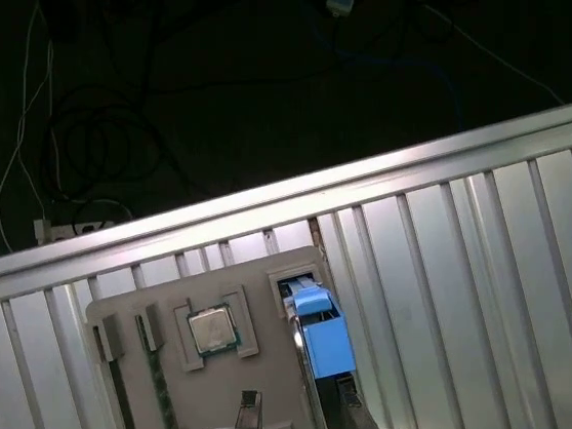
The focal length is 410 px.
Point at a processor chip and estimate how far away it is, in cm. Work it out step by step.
Location: (213, 327)
Edges: (206, 309), (219, 350)
Size in the image = sqrt((219 - 206)**2 + (350 - 309)**2) = 43 px
Physical size ~ 3.6 cm
Distance from the camera = focal length * physical size / size in the image = 410 * 3.6 / 43 = 34.3 cm
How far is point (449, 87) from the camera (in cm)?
118.6
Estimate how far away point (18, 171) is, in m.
1.199
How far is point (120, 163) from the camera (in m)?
1.193
